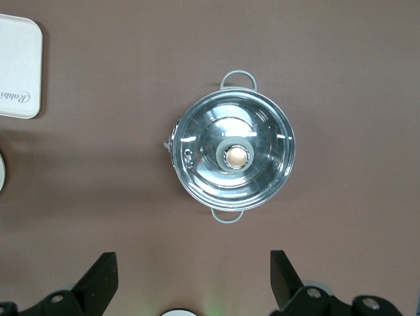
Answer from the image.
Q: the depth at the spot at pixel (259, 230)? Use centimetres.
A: ~67.4cm
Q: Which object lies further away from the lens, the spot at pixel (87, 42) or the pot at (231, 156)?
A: the spot at pixel (87, 42)
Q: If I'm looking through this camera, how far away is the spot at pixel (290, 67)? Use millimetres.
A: ~608mm
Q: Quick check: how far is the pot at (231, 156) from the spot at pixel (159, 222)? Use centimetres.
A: ~31.9cm
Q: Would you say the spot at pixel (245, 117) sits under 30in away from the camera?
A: yes
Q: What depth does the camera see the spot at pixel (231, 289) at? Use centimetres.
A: ~70.2cm
